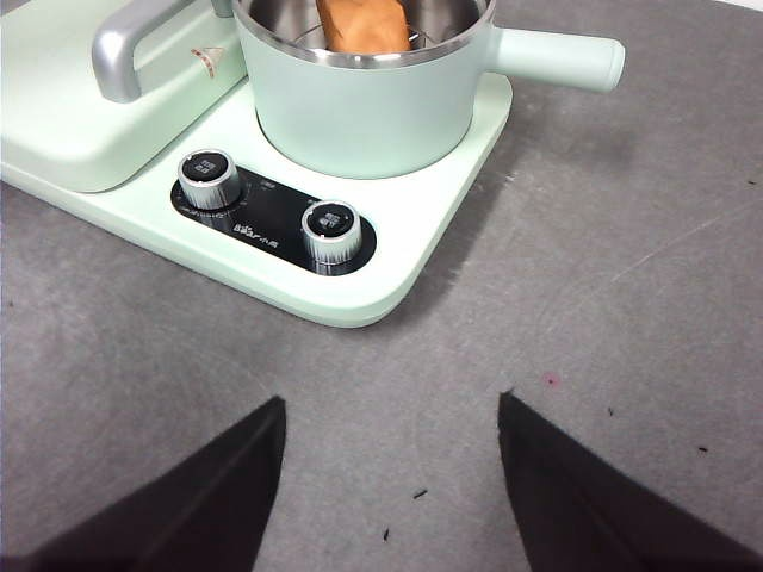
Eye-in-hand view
How far past the fingertips, in the pointing direction, is the steel handle at (117, 36)? Answer in millimeters. Return JSON. -> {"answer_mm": 238}
In the wrist cam, what up/down offset separates the end effector's pointing axis from the steel handle at (117, 36)? Answer in millimeters. Return JSON. Count up as positive. -> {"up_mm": 93}
In which lateral direction, left or right, does the steel handle at (117, 36) sit relative to the gripper? Return JSON. -> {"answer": "left"}
